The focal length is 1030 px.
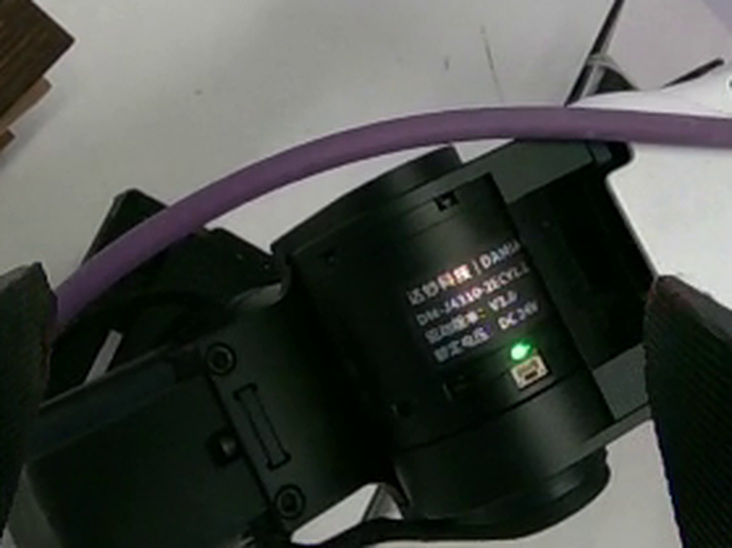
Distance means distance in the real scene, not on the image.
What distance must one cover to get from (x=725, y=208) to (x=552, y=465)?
0.071m

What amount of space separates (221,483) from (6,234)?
0.787 feet

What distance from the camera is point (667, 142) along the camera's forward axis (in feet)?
0.752

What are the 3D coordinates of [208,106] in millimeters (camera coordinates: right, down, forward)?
(-81, -87, 526)

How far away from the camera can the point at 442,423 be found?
21.8cm

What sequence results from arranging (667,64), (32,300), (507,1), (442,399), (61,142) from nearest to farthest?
(32,300) → (442,399) → (61,142) → (507,1) → (667,64)

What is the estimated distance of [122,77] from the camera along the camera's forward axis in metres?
0.498

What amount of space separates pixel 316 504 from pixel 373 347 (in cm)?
4.9

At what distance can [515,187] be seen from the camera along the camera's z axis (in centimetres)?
21.9

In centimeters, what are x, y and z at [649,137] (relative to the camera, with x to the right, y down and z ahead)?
(6.3, -3.1, 22.7)

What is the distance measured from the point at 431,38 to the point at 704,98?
0.435 meters

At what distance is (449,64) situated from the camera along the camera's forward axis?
2.158 ft

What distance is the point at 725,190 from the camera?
0.760 feet

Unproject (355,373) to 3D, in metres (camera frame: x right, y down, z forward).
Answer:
(-0.002, 0.021, 0.230)

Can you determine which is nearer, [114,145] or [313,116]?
[114,145]

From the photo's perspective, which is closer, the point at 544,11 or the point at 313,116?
the point at 313,116

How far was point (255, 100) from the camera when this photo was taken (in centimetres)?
54.6

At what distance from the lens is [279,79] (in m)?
0.561

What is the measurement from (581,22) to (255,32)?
1.042 ft

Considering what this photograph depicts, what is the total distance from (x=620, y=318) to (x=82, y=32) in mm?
352

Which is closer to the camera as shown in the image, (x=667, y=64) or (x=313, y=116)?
(x=313, y=116)

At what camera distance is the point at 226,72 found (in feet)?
1.771

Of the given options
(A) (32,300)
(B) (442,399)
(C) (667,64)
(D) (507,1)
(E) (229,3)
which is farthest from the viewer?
(C) (667,64)
